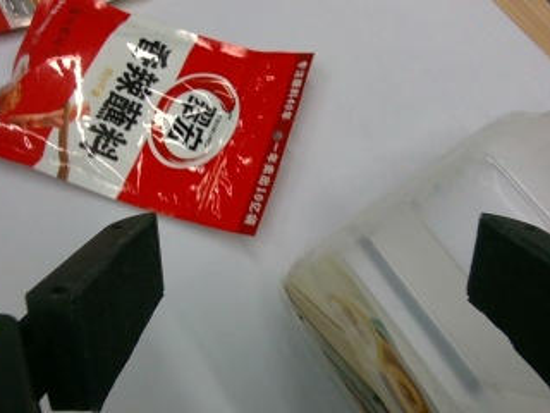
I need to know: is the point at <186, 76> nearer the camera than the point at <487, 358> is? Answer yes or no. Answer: no
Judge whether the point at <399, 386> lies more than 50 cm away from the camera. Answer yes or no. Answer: no
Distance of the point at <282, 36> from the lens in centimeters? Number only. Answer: 32.2
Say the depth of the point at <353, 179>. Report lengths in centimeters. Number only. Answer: 28.0
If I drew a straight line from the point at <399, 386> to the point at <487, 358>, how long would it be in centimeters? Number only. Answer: 6.9
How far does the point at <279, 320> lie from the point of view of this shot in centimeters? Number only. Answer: 24.1
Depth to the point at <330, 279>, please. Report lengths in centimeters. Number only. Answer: 25.1
